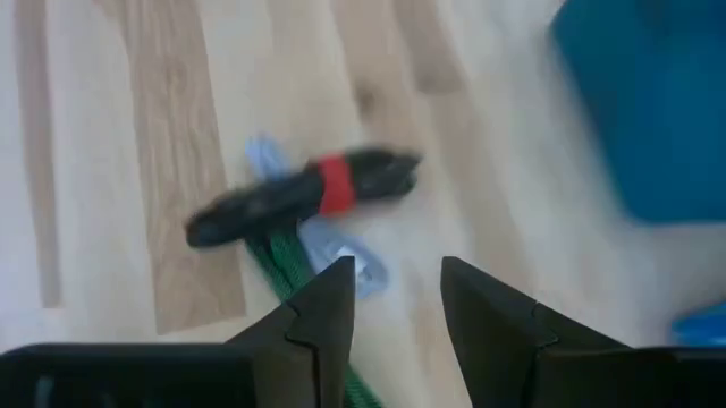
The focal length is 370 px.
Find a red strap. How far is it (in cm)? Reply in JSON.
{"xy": [338, 193], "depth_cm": 20.3}
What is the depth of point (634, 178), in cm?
23.3
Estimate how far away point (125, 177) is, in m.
0.213
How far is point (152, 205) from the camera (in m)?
0.211
